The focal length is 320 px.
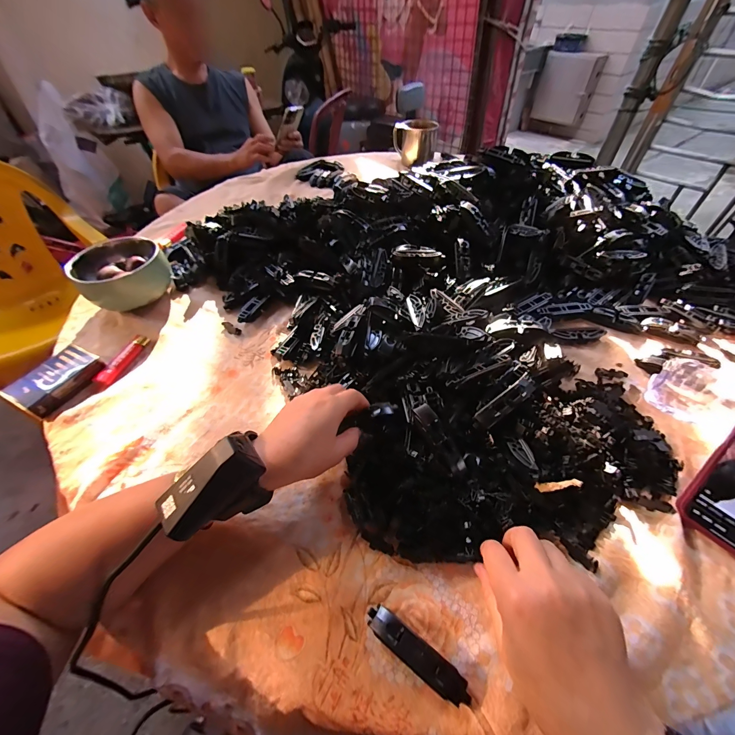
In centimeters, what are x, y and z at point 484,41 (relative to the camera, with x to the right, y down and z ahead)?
(66.7, -186.9, 185.0)

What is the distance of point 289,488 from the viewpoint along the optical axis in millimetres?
319

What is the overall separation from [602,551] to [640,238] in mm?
491

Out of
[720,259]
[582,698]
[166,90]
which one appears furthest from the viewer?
[166,90]

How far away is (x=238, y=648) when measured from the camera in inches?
9.58

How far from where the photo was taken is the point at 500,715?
0.716ft

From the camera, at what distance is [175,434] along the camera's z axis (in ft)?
1.176

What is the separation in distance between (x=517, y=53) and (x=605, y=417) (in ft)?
8.791

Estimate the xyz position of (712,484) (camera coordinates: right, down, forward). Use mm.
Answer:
(316, 107, 296)

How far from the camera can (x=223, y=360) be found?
16.87 inches

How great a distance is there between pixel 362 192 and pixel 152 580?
1.957ft

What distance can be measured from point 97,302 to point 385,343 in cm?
42.7

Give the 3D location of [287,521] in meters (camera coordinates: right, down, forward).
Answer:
(-0.075, 0.144, 0.302)

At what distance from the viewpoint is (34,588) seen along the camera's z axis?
226 millimetres

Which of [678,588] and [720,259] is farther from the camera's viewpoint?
[720,259]

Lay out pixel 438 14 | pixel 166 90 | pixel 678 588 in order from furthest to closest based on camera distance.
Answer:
pixel 438 14, pixel 166 90, pixel 678 588

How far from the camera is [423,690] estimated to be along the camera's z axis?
0.229 meters

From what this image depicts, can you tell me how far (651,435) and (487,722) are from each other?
11.49 inches

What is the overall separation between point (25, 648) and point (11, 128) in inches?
109.38

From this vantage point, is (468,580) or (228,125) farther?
(228,125)

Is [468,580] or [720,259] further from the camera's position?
[720,259]

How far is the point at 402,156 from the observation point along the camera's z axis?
35.14 inches

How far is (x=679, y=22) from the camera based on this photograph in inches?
53.66
